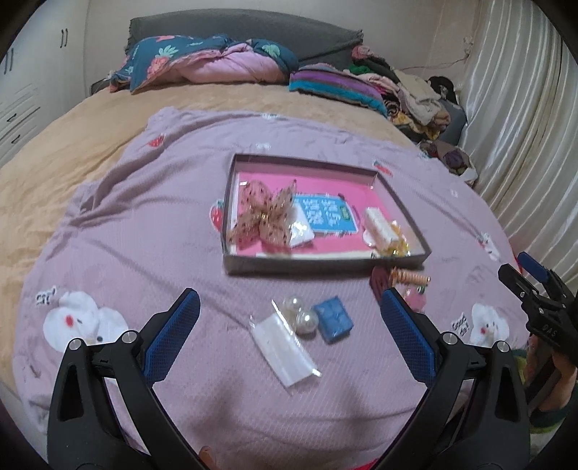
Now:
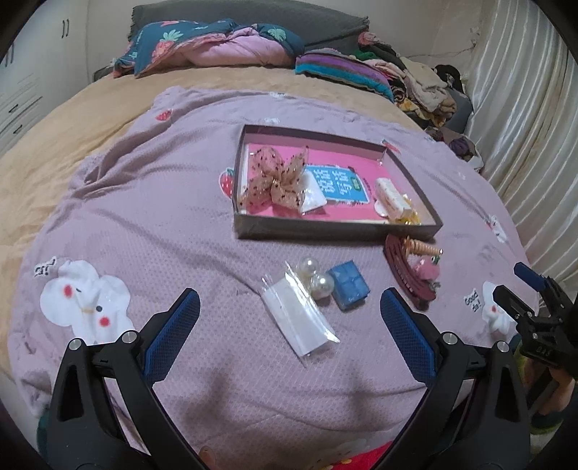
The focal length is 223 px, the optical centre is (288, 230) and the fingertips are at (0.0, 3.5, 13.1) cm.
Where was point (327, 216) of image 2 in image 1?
[315, 249]
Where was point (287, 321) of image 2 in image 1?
[273, 355]
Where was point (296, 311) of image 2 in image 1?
[282, 347]
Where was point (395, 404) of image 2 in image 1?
[378, 426]
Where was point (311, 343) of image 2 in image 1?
[296, 375]
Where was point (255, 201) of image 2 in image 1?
[244, 238]
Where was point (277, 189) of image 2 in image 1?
[265, 226]
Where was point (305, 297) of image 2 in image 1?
[289, 335]
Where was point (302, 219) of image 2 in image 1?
[289, 257]
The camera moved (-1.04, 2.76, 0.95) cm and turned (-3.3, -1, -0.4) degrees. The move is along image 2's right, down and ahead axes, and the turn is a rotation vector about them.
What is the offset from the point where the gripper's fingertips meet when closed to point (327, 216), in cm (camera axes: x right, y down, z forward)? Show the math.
Match in image 1: (315, 249)
Lens distortion: small
Without the rotation = (315, 249) rotated by (3.3, 1, 0.4) degrees = (319, 236)
Disparity in y = 236 − 216 = 20 px
Pixels from centre = 236 − 230 = 6 px
Depth = (focal length × move down − pixels from centre × move ahead) ÷ disparity = (223 × 2.76 − 6 × 0.95) ÷ 20 = (615.48 − 5.7) ÷ 20 = 609.78 ÷ 20 = 30.5 cm
Right of the camera = (x − centre x) × depth ÷ focal length = (327 − 288) × 30.5 ÷ 223 = 5.3 cm
Down from the camera = (y − centre y) × depth ÷ focal length = (216 − 230) × 30.5 ÷ 223 = -1.9 cm
Offset = (right, down, depth) − fingertips = (5.3, -1.9, 30.5) − (0.0, 3.5, 13.1) = (5.3, -5.4, 17.4) cm
Would the fingertips close on that exact spot? no
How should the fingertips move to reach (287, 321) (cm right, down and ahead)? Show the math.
Match in image 1: (273, 355)
Lens distortion: too large to triangulate
Depth by eye ≈ 18.7 cm
Right of the camera ≈ -0.2 cm
Down from the camera ≈ 8.1 cm
Offset = (right, down, depth) − fingertips = (-0.2, 8.1, 18.7) − (0.0, 3.5, 13.1) = (-0.2, 4.6, 5.6) cm
Would the fingertips close on that exact spot? no
